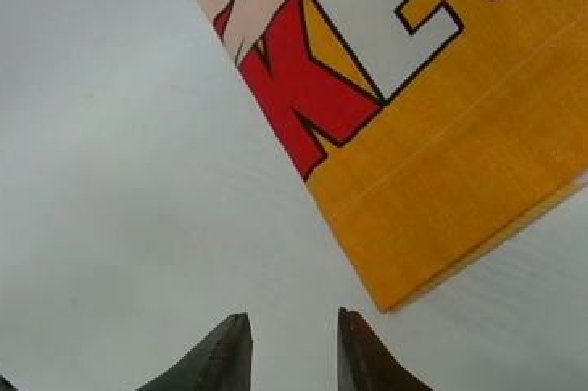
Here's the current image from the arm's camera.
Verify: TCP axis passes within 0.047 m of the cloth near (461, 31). Nope
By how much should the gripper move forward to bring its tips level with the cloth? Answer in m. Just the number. 0.140
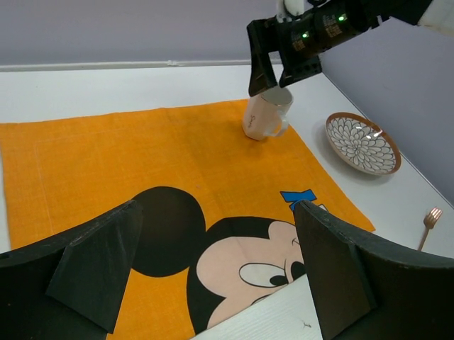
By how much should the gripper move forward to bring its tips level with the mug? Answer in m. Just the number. 0.350
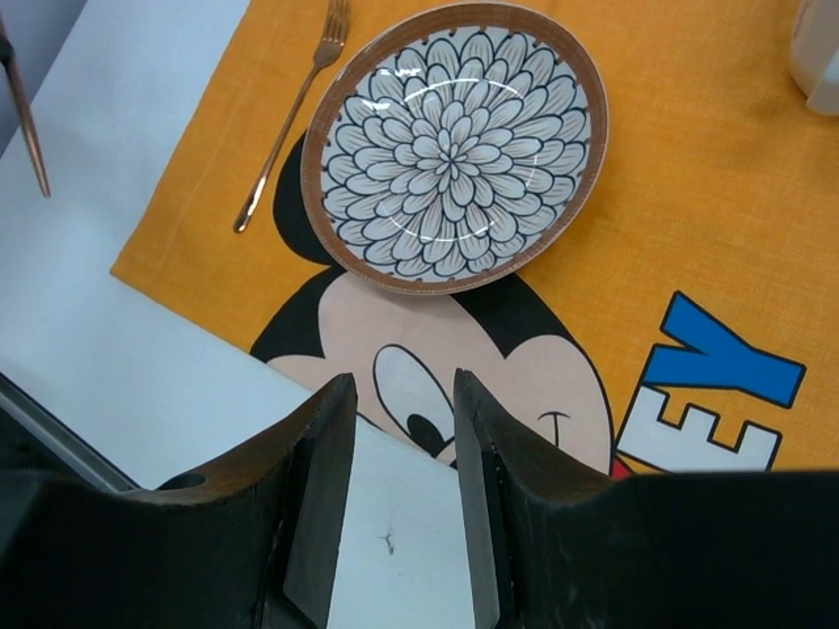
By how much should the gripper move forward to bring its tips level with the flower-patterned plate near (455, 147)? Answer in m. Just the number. 0.240
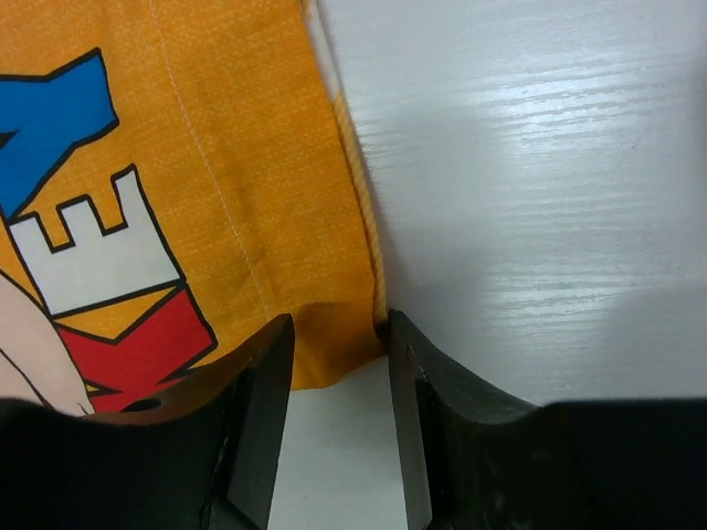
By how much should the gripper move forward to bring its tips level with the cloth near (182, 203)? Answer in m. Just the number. 0.032
